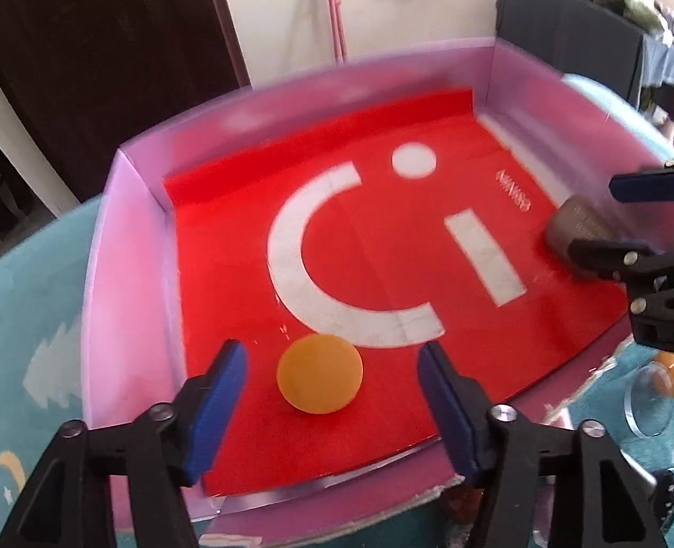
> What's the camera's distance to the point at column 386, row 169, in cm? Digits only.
22.3
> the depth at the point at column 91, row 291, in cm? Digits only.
11.5
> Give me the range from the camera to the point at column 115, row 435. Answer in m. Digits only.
0.067
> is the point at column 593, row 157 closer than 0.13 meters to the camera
No.
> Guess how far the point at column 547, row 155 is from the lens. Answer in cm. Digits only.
21.8
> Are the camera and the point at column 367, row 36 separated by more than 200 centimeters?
No.
